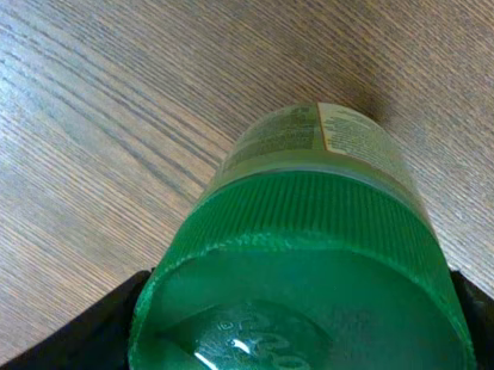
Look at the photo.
Question: in my own camera frame should I move up or down so I'm pointing straight at the green-lidded jar near (298,284)
Answer: It has to go up to point at the green-lidded jar near (298,284).

Question: Where along the depth axis is the green-lidded jar near (298,284), counting from the camera?
Answer: Roughly 6.7 cm.

